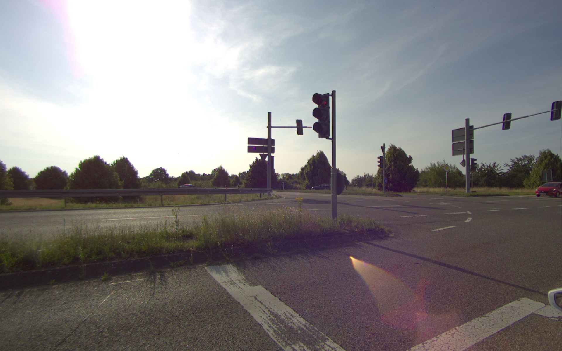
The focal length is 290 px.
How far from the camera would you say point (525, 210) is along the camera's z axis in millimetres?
13750

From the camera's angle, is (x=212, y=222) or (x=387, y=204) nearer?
(x=212, y=222)

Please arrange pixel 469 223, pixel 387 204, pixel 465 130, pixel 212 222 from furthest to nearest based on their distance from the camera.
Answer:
pixel 465 130 > pixel 387 204 > pixel 469 223 > pixel 212 222

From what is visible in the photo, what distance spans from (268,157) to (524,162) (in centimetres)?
7089

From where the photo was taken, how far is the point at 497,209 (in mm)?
13784

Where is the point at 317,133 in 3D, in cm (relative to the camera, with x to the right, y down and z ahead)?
(93, -114, 774)

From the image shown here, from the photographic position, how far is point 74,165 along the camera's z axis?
3661cm

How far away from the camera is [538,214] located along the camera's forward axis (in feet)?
40.2

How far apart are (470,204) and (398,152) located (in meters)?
31.1

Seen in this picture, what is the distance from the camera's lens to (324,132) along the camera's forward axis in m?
7.69

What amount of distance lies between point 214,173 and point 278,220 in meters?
72.5

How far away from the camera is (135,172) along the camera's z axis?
55.5 metres

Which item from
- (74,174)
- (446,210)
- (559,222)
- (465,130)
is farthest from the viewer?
(74,174)

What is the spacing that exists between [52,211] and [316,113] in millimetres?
10067

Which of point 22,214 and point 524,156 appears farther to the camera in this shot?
point 524,156

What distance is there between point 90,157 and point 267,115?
27642 millimetres

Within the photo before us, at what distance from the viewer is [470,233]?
306 inches

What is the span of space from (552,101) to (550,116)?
1117 millimetres

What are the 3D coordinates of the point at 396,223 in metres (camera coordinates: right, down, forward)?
(3.64, 1.40, 9.26)

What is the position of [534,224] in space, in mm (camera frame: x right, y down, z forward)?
(8353, 1499, 9595)

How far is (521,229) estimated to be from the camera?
8531 millimetres

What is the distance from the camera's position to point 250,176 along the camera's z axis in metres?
65.4
